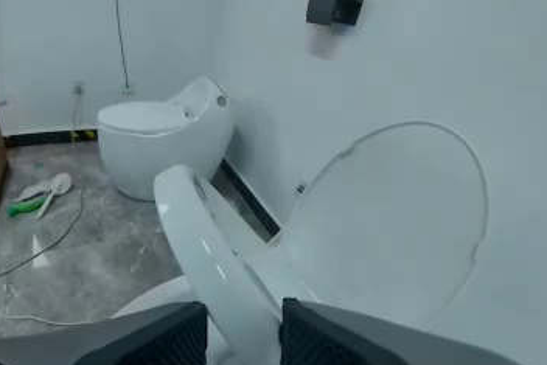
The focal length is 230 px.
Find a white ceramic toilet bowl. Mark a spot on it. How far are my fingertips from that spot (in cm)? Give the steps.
Where the fingertips would meet: at (228, 295), depth ≈ 10.7 cm
White ceramic toilet bowl: at (143, 139), depth ≈ 92.7 cm
Ahead = object depth − fingertip depth = 92.7 − 10.7 = 82.0 cm
Right of the fingertips ≈ -40.8 cm
Down from the fingertips ≈ -24.8 cm
Distance = √(ahead² + right² + down²) = √(82.0² + (-40.8)² + (-24.8)²) = 94.9 cm
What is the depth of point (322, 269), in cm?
46.7
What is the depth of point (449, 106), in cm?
46.7
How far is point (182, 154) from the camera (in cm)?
102.9
